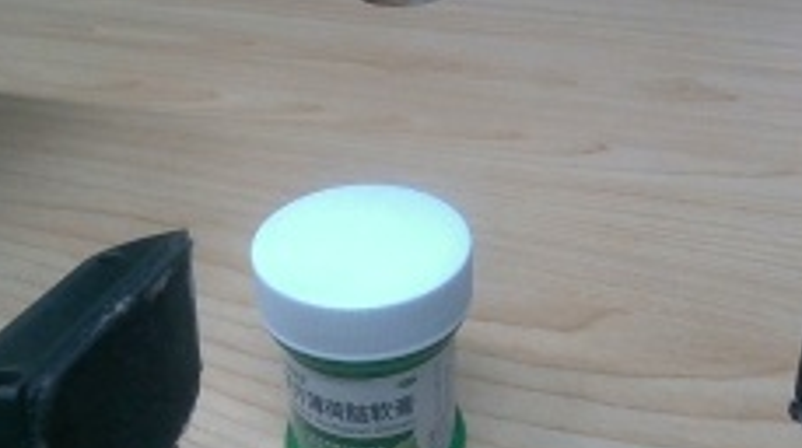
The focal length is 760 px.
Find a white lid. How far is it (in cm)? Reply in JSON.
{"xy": [365, 246], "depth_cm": 13.6}
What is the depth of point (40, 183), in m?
0.27
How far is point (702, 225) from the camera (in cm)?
24.1
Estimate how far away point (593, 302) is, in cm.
20.9
